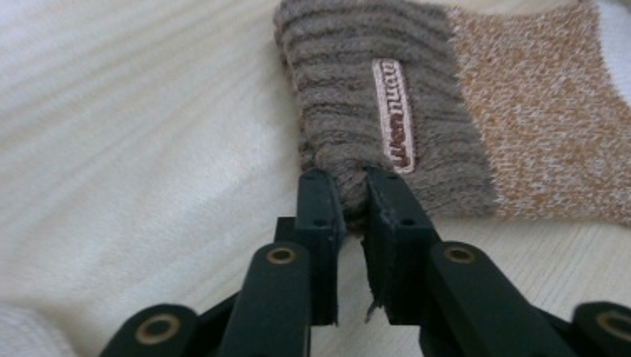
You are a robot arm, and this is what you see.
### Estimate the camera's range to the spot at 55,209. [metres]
0.104

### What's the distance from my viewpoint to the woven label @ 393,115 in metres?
0.115

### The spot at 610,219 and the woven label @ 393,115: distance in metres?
0.106

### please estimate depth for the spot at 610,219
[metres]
0.145

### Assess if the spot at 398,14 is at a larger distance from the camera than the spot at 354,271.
yes

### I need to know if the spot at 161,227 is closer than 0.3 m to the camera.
yes

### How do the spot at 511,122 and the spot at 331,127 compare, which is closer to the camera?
spot at 331,127

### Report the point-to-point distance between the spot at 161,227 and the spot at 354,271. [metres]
0.058

